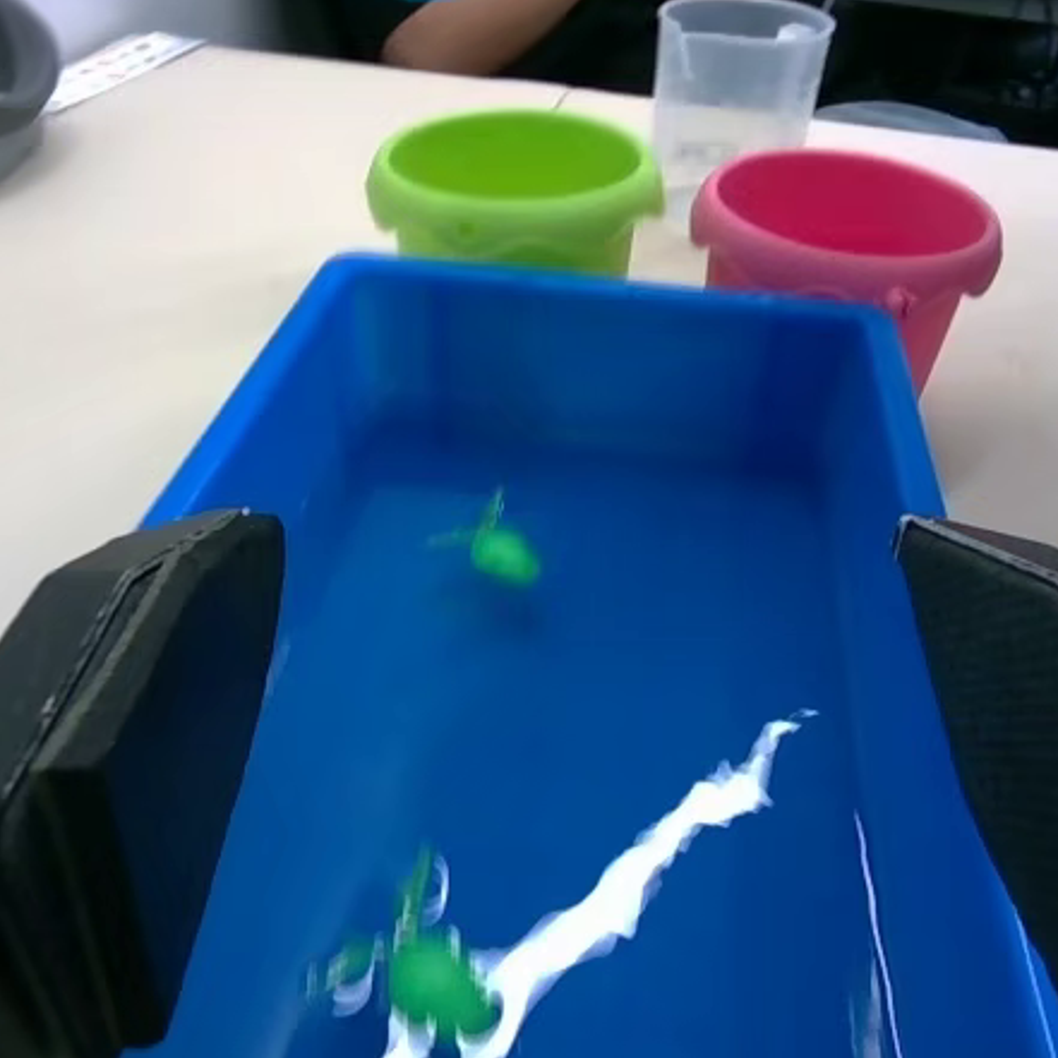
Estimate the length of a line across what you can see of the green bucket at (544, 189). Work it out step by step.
Physical size ≈ 11.3 cm
Edge pixels: (371, 172), (659, 201)
Size in the image = √((659 - 371)² + (201 - 172)²) = 289 px
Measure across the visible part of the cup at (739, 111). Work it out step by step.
Physical size ≈ 9.1 cm
Edge pixels: (653, 104), (808, 117)
Size in the image = √((808 - 653)² + (117 - 104)²) = 156 px
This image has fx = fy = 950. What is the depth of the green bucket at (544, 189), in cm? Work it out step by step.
Distance from the camera = focal length · physical size / size in the image = 950 · 11.3 / 289 = 37.1 cm
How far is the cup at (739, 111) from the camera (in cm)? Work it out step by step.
Distance from the camera = focal length · physical size / size in the image = 950 · 9.1 / 156 = 55.4 cm
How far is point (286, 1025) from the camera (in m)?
0.201
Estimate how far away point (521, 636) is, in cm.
29.1
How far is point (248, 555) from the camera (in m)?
0.088
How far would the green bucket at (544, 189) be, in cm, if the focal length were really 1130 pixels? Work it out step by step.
Distance from the camera = focal length · physical size / size in the image = 1130 · 11.3 / 289 = 44.2 cm
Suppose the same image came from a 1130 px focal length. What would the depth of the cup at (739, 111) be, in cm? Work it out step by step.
Distance from the camera = focal length · physical size / size in the image = 1130 · 9.1 / 156 = 65.9 cm
